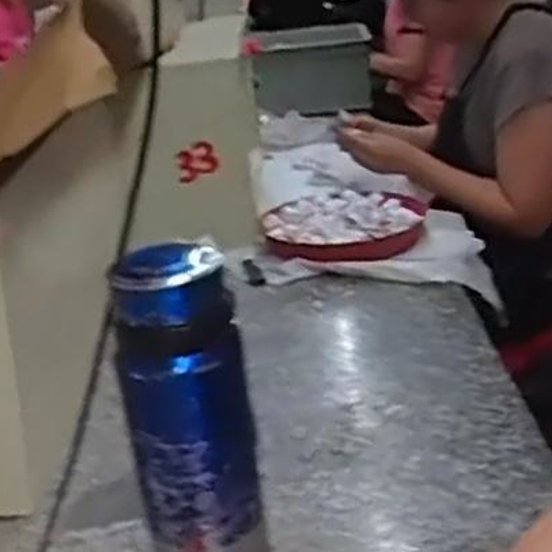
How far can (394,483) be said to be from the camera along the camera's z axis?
763 millimetres

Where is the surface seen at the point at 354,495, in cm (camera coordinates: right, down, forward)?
(6.6, 18.5, 75.2)

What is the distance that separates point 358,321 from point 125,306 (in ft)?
1.958

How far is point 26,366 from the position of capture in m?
1.083

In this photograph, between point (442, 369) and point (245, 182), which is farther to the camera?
point (245, 182)

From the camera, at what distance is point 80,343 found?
3.545 ft

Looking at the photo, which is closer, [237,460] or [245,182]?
[237,460]

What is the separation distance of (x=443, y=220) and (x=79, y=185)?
54.1 cm

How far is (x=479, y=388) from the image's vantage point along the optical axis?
894 mm

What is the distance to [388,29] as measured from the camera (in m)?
2.394

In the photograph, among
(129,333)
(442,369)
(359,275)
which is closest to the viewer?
(129,333)

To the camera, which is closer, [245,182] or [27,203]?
[27,203]

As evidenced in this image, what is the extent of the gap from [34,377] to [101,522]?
14.73 inches

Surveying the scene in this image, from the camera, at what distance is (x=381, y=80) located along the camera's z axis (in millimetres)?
2538

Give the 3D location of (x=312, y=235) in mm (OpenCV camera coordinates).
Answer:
(50, -55, 1253)

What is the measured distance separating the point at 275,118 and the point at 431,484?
50.79 inches

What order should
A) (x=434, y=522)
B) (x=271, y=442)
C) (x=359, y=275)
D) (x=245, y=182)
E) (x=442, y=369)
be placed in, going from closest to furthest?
(x=434, y=522) < (x=271, y=442) < (x=442, y=369) < (x=359, y=275) < (x=245, y=182)

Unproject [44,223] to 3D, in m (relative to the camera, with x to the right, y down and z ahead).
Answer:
(-0.260, -0.058, 1.025)

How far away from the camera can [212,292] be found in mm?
536

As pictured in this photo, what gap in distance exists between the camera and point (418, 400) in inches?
34.90

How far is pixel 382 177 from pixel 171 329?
1.041m

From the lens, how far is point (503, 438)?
0.809 metres

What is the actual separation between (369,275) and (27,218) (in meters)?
0.434
